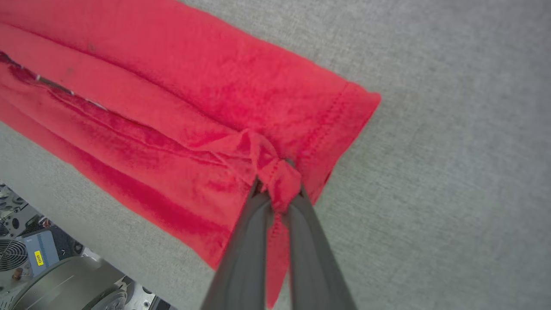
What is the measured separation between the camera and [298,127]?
0.116 meters

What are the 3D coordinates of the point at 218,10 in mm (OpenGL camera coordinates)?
(-33, 84, -125)

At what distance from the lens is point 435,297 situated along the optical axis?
11.7 centimetres

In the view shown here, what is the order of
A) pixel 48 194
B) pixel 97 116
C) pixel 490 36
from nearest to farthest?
pixel 490 36 → pixel 97 116 → pixel 48 194

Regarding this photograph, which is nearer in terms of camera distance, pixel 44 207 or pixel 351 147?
pixel 351 147

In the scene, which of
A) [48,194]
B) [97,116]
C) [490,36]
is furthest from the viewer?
[48,194]

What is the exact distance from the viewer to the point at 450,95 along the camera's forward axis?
0.362 feet

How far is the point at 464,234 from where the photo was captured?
0.112 meters

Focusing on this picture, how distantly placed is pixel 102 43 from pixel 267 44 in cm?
10.9

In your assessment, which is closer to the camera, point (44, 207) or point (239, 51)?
point (239, 51)

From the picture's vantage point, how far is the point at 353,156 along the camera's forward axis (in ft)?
0.387

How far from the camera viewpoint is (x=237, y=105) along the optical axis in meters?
0.122

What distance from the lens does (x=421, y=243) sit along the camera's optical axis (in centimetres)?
11.6

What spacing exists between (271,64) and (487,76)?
11.7 cm

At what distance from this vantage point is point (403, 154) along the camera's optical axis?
0.375 feet

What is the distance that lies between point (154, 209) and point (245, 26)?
5.04 inches

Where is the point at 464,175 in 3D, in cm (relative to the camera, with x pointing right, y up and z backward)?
(10.4, -1.4, -11.1)

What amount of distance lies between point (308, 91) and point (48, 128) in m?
0.180

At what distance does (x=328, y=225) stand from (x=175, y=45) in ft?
0.460

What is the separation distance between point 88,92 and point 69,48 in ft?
0.120

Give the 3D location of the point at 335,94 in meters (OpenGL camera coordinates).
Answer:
(0.032, 0.030, -0.110)

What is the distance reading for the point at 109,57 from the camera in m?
0.132
